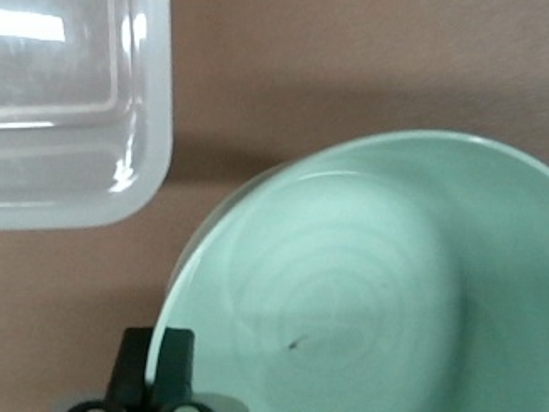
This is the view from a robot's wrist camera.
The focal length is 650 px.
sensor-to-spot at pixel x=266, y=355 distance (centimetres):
19.8
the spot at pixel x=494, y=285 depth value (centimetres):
19.3
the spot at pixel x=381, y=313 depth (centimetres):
20.2
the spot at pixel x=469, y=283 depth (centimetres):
19.9
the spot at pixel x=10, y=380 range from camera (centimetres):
21.6
